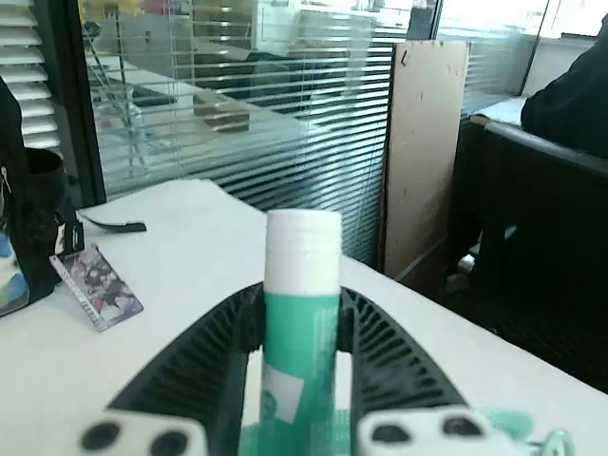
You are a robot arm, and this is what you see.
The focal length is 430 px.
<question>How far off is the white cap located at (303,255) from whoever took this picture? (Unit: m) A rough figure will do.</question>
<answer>Approximately 0.12 meters.</answer>
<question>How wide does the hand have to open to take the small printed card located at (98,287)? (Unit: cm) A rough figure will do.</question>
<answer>That'd be about 5 centimeters.</answer>
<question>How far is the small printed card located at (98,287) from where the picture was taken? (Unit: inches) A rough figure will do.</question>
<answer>19 inches from the camera.</answer>
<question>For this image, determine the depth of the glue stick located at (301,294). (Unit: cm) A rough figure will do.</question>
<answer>Maybe 12 centimeters.</answer>
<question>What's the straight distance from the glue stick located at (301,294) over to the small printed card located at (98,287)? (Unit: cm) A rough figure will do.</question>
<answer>approx 43 centimeters</answer>
